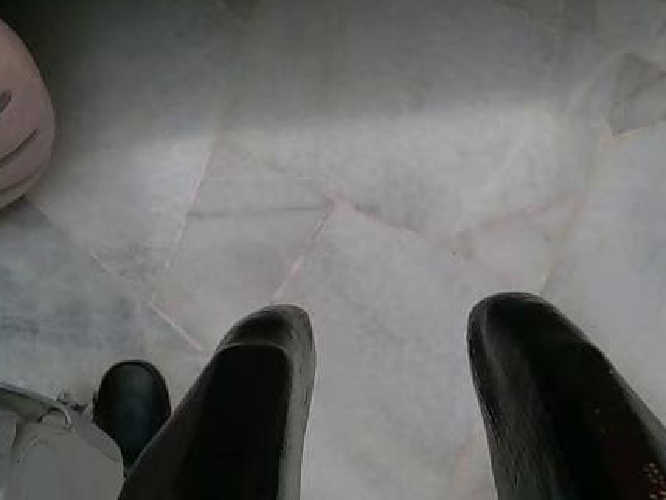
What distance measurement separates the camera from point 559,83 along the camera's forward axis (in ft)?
2.269

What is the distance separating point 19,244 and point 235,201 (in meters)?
0.225

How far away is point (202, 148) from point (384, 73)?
210mm

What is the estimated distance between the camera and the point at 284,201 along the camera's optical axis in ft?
2.182

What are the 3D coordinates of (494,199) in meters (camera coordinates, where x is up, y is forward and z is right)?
(0.055, 0.676, 0.175)

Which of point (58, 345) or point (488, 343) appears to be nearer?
point (488, 343)

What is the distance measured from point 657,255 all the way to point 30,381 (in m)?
0.684

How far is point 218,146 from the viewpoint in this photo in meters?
0.662

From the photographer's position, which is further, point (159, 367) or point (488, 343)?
point (159, 367)

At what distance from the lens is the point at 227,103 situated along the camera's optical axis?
2.182 ft

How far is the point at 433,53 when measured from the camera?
683 millimetres

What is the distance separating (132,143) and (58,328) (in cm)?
20.5

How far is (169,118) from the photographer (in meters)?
0.660

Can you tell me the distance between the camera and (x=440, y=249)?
2.195 ft

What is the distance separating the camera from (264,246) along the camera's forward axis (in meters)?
0.661

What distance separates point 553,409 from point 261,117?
62.7 cm

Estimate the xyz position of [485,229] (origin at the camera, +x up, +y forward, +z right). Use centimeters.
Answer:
(2.3, 67.3, 16.5)

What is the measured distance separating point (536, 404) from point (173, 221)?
0.620m

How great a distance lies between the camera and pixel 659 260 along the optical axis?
2.246 feet

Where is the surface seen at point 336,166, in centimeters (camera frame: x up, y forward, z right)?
(8.9, 67.0, 0.3)
